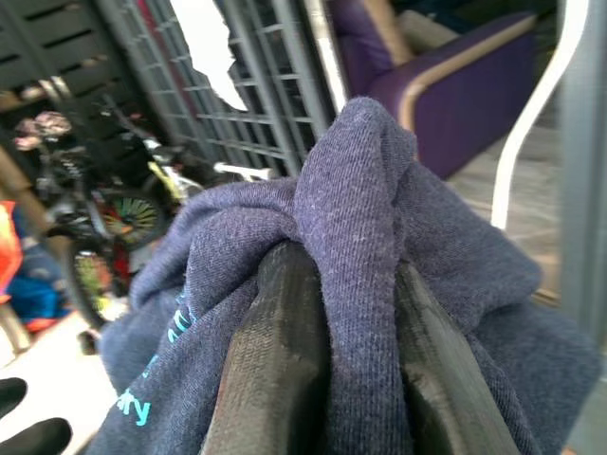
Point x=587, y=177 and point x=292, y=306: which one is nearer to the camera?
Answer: point x=292, y=306
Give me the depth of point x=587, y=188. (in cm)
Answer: 59.8 cm
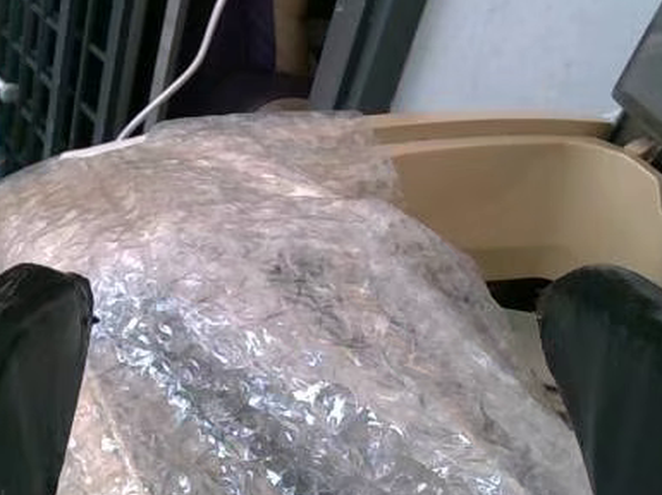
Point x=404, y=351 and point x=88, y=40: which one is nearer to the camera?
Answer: point x=404, y=351
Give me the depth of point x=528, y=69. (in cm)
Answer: 70.7 cm
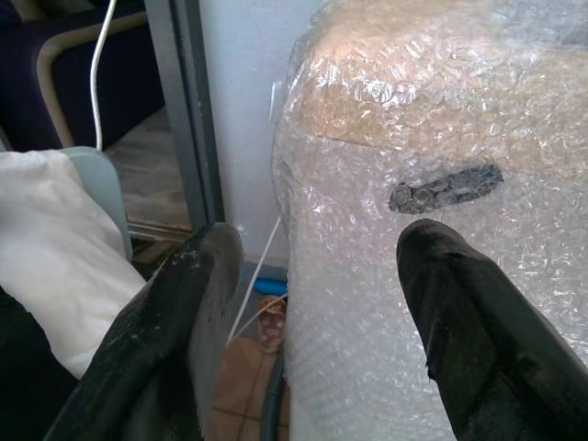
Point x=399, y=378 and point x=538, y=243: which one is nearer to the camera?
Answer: point x=538, y=243
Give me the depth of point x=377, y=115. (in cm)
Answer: 17.9 cm
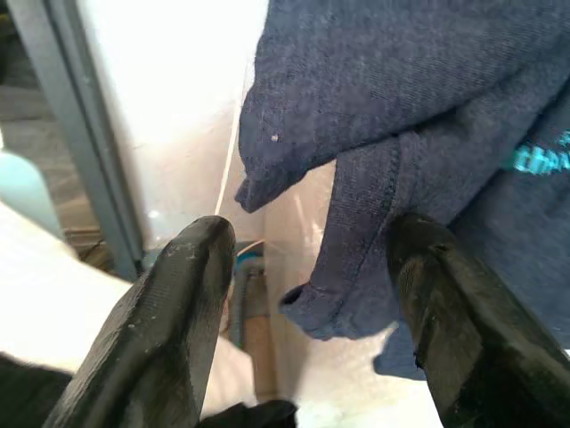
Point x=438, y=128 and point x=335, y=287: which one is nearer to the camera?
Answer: point x=438, y=128
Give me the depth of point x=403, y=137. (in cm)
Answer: 9.5 cm
